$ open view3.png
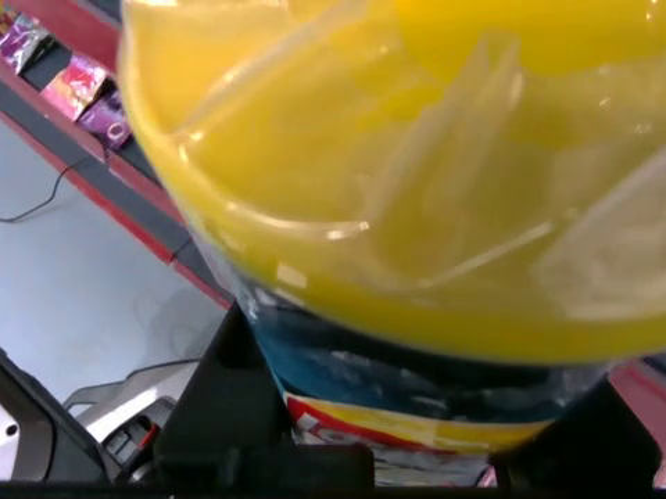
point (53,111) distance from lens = 0.86 m
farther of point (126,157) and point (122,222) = point (122,222)
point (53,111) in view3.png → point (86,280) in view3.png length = 0.56 m
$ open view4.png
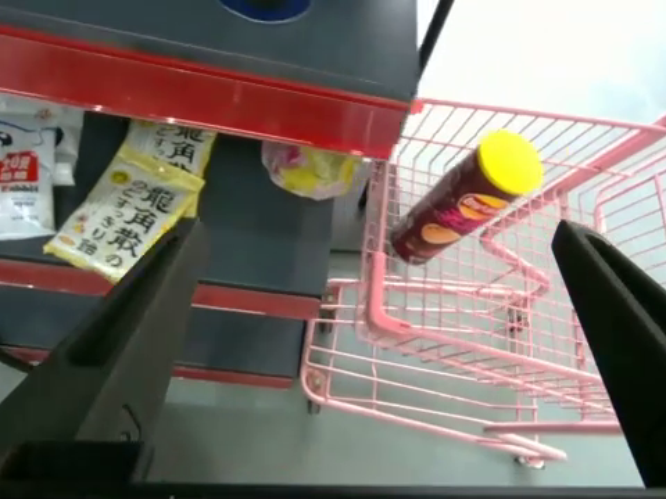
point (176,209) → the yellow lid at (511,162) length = 0.44 m
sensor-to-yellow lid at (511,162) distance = 0.41 m
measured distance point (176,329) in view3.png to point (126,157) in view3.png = 0.55 m
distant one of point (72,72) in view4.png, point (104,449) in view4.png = point (72,72) in view4.png
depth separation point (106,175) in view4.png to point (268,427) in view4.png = 0.40 m
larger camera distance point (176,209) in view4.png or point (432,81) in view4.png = point (432,81) in view4.png
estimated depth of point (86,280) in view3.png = 1.27 m
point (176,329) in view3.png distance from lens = 1.19 m
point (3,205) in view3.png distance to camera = 1.36 m
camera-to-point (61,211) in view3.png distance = 1.34 m
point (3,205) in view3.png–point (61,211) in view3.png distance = 0.18 m
